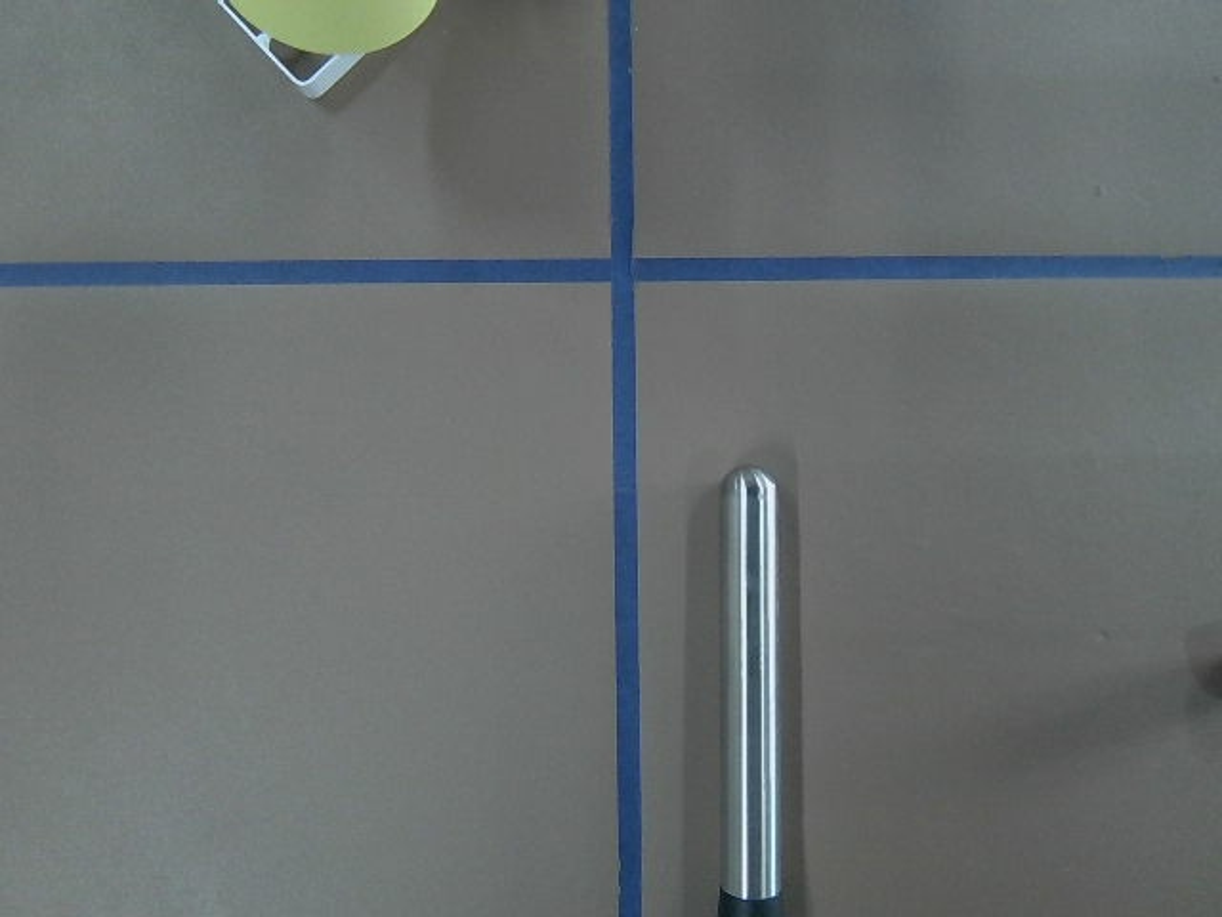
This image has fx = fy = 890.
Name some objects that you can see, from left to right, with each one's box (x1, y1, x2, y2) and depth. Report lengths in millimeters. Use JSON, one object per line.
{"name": "white plastic frame", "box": [218, 0, 363, 99], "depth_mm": 361}
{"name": "silver metal rod", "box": [722, 468, 781, 900], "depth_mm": 365}

